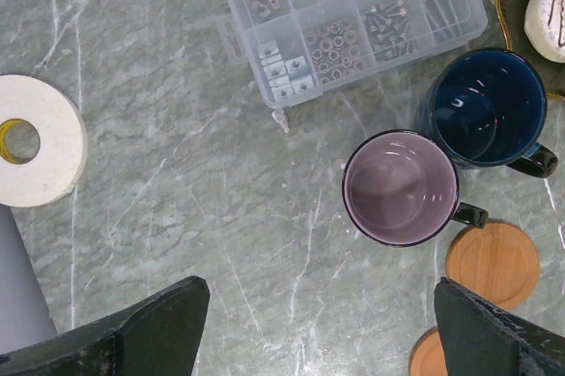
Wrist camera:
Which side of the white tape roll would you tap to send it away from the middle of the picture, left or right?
Right
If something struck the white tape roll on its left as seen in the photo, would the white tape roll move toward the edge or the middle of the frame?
The middle
